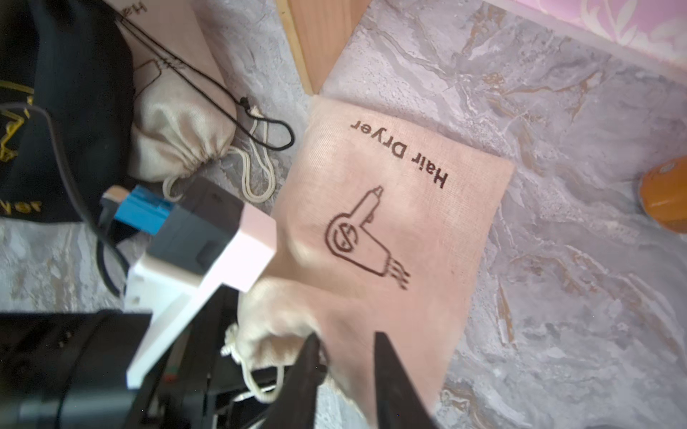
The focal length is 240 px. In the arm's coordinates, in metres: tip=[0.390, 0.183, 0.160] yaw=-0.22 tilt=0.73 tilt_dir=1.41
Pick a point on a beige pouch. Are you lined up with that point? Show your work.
Beige pouch: pixel (390, 197)
Going straight down, the gripper lands at: (351, 308)
Offset right in the picture ≈ 0.039 m
Offset up in the picture ≈ 0.101 m
Picture right, in the arm's axes = (cos(yaw), sin(yaw)) = (cos(-0.22), sin(-0.22)) = (0.976, -0.218)
Picture up, in the arm's axes = (-sin(yaw), cos(yaw)) = (0.218, 0.976)
Move = offset right × picture right + offset up × picture up = 0.039 × (0.976, -0.218) + 0.101 × (0.218, 0.976) = (0.060, 0.090) m
Goal = tip + move = (0.390, 0.183) + (0.060, 0.090) = (0.450, 0.273) m
Distance to move = √(0.060² + 0.090²) = 0.108 m
Lined up (within 0.02 m)? 0.108 ≥ 0.02, so no
